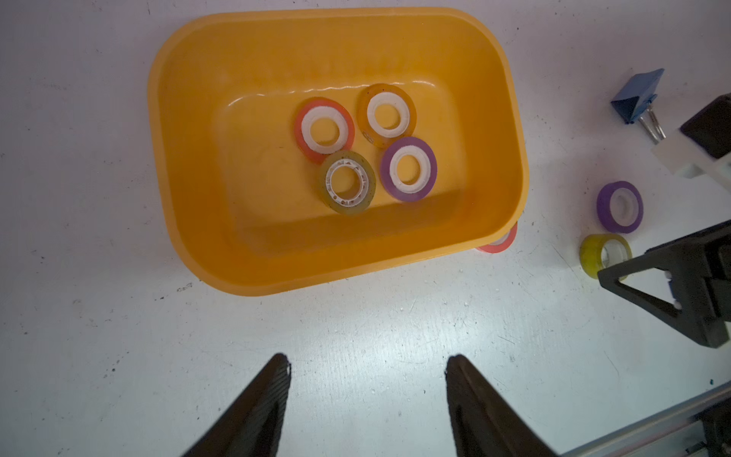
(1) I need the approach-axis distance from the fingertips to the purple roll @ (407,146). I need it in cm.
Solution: 17.3 centimetres
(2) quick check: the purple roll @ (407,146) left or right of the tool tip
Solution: right
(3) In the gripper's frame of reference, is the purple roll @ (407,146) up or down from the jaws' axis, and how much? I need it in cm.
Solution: up by 4.3 centimetres
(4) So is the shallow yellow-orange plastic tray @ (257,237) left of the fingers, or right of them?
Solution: left
